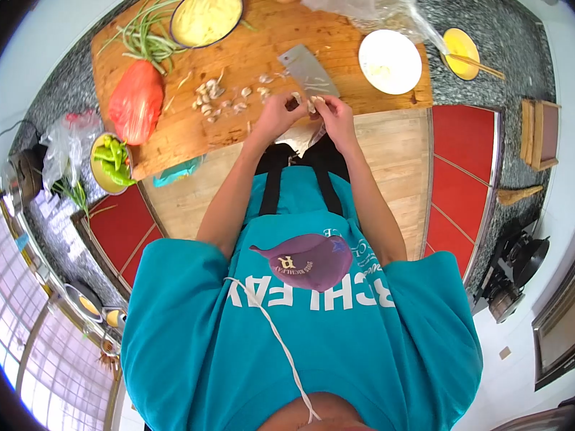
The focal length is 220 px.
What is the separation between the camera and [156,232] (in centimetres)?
141.0

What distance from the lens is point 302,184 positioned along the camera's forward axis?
1.536 ft

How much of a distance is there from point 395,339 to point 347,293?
3.19 inches

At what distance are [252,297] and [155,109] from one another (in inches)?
18.99

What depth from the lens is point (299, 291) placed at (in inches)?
9.95

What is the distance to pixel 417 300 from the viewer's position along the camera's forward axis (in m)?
0.239

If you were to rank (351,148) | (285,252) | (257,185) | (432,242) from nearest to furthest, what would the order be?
1. (285,252)
2. (351,148)
3. (257,185)
4. (432,242)

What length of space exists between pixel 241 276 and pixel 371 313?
167 mm

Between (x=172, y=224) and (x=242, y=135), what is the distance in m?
1.290

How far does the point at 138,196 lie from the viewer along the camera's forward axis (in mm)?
1280

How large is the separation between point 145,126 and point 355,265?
541mm

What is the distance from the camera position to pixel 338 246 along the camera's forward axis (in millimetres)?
293

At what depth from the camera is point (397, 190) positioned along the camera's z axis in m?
1.430

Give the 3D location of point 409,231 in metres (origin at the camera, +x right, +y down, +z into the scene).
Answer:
(0.958, 0.128, 1.553)

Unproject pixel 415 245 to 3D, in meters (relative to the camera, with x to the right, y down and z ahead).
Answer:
(1.054, 0.253, 1.599)

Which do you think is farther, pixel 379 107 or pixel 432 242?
pixel 432 242

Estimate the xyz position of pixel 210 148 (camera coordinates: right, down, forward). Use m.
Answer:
(-0.208, -0.177, 0.544)

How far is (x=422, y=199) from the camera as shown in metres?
1.436

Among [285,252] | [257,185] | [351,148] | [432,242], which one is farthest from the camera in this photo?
[432,242]

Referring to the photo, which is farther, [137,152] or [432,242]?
[432,242]

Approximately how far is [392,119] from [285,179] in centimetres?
108.5

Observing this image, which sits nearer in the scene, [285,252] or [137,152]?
[285,252]

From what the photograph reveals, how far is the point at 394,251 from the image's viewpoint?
1.208 ft
